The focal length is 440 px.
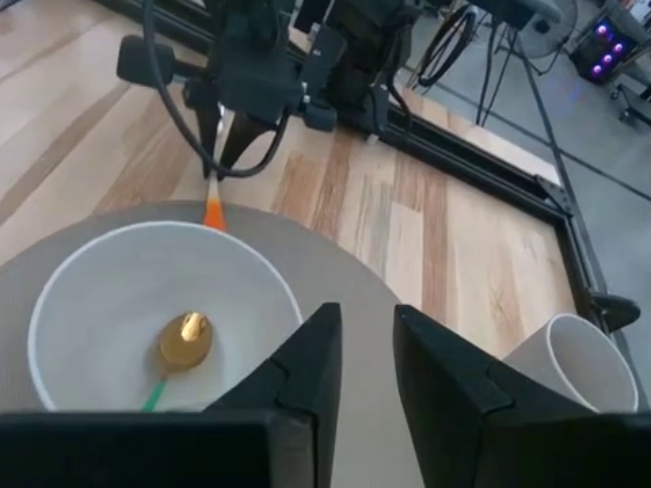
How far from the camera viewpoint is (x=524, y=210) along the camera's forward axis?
62.4 cm

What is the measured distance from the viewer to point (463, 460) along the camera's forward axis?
6.6 centimetres

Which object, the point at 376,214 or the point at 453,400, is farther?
the point at 376,214

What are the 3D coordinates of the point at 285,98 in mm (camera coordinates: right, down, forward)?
(-30, -109, 330)

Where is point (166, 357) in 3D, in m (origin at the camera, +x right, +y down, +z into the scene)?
(-0.106, 0.075, 0.292)

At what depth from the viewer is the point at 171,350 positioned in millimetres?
293

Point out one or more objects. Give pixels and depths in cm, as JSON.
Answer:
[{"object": "bowl", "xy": [82, 283], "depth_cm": 25.8}]

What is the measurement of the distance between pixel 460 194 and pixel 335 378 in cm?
54.1

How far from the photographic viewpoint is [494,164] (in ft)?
2.09

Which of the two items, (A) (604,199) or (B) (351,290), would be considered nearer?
(B) (351,290)

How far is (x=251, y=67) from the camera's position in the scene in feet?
1.03

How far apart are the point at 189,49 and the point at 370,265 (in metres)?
0.34

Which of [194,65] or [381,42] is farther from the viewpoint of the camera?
[381,42]

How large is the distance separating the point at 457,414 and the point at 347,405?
28.7cm

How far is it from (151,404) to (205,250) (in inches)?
4.07

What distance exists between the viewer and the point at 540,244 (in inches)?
23.35

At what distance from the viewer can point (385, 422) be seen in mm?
342

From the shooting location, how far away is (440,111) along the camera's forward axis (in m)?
0.69
